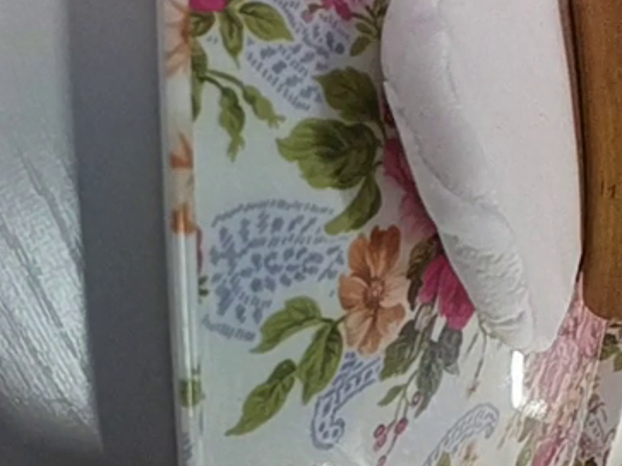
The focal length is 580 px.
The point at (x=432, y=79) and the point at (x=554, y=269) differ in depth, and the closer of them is the point at (x=432, y=79).
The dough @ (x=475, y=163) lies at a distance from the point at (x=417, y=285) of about 2.9 centimeters.
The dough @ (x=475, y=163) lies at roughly 10.9 centimeters from the camera.
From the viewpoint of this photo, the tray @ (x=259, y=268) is 9.4 centimeters away.
